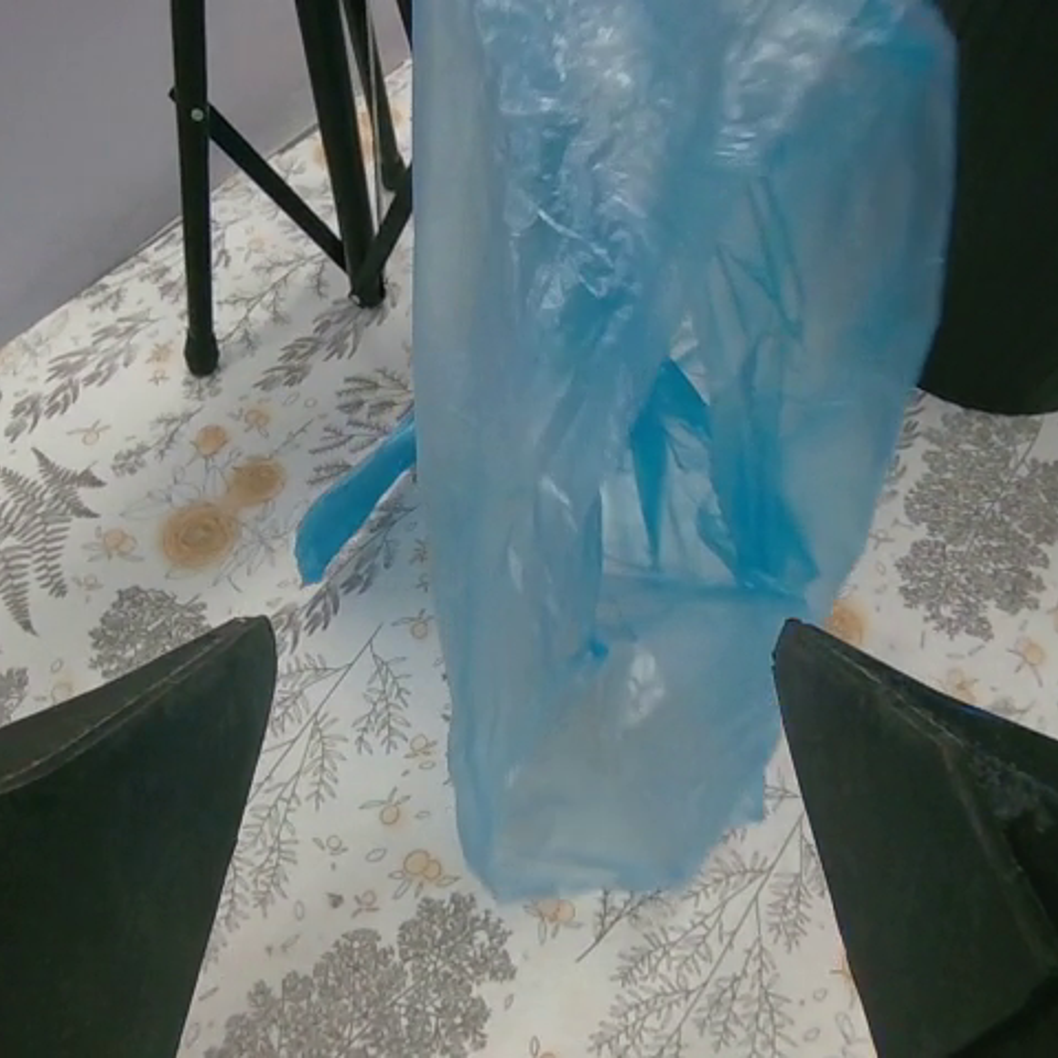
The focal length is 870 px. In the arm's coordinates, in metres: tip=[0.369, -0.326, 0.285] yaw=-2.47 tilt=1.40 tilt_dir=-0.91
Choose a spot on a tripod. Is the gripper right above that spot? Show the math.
Tripod: pixel (366, 236)
Going straight down, the gripper lands at: (509, 875)
Error right in the picture ≈ -0.083 m
Error up in the picture ≈ 0.312 m
Picture right, in the arm's axes = (cos(yaw), sin(yaw)) = (cos(-2.47), sin(-2.47)) = (-0.783, -0.622)
Picture up, in the arm's axes = (-sin(yaw), cos(yaw)) = (0.622, -0.783)
Move = error right × picture right + error up × picture up = -0.083 × (-0.783, -0.622) + 0.312 × (0.622, -0.783) = (0.259, -0.193) m
New position = tip + move = (0.369, -0.326) + (0.259, -0.193) = (0.628, -0.519) m
Distance to move = √(0.259² + (-0.193)²) = 0.323 m
Lined up (within 0.02 m)? 0.323 ≥ 0.02, so no
